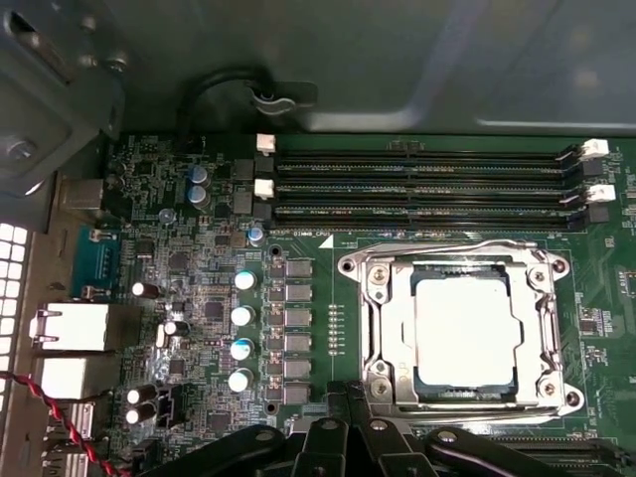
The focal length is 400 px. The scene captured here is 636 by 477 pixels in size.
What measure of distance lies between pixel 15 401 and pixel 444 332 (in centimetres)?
15.8

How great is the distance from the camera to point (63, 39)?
113 millimetres

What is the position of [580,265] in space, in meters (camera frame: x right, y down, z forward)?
(0.118, 0.010, 0.174)

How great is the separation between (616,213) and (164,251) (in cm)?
20.7

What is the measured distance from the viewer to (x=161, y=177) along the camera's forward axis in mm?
182

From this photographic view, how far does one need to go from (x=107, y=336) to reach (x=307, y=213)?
93 mm

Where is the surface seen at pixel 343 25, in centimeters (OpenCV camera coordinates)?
(0.8, -7.0, 12.5)

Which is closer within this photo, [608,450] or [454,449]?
[454,449]

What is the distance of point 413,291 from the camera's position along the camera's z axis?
16.6cm

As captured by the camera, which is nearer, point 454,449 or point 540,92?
point 454,449

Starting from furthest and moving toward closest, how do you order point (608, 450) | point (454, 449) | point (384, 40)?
1. point (608, 450)
2. point (384, 40)
3. point (454, 449)

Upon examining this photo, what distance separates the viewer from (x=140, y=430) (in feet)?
0.523

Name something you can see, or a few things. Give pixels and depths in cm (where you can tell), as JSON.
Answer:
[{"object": "cpu cover", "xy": [383, 339], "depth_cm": 16.3}, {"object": "thin wire lever", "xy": [447, 245]}]

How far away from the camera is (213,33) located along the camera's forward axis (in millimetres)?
127

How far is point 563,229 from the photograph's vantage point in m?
0.174

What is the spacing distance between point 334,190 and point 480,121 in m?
0.074

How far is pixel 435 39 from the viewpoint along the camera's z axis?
0.425 feet

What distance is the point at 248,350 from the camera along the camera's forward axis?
15.9 centimetres
